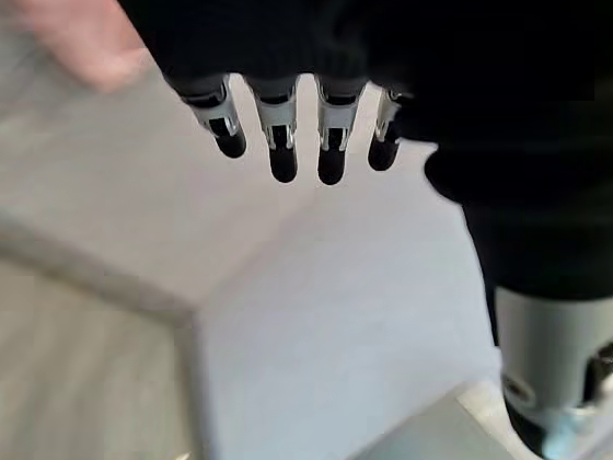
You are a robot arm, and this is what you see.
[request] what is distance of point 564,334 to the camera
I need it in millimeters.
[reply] Somewhere near 79 mm.
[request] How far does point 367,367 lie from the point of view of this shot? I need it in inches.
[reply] Estimated at 34.2 in.
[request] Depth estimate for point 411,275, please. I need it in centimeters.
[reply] I'd estimate 97.5 cm.
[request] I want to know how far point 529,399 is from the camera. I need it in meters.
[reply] Point 529,399 sits about 0.097 m away.
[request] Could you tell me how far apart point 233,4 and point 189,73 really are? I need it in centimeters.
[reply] Estimated: 2.0 cm.
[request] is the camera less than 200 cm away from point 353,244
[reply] yes
